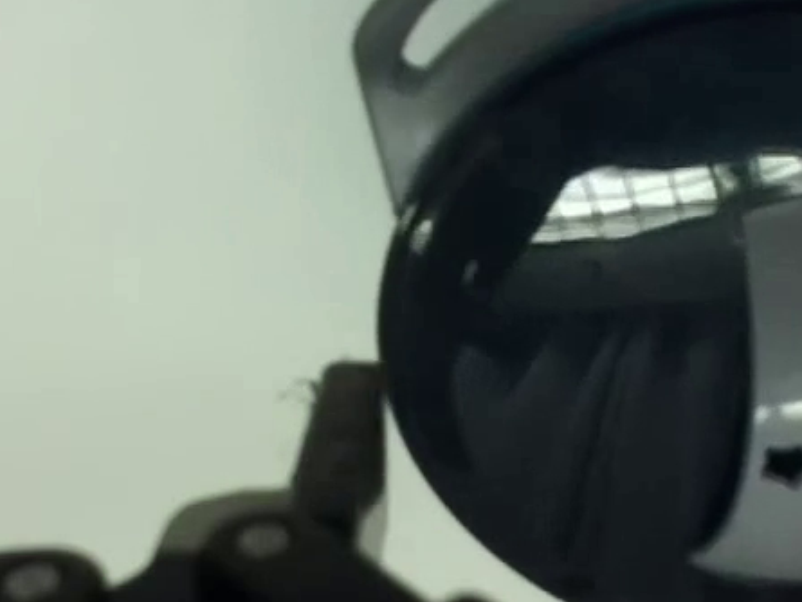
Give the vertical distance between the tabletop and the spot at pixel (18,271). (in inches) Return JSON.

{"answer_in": 0.0}

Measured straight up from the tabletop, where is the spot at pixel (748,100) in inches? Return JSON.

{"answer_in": 3.6}

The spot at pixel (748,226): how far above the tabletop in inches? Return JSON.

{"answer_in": 3.7}

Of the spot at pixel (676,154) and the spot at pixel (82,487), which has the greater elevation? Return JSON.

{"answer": "spot at pixel (676,154)"}

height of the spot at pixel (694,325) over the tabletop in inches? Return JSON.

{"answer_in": 3.7}

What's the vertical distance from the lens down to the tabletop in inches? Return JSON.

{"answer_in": 9.1}

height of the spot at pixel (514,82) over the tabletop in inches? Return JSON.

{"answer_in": 3.5}

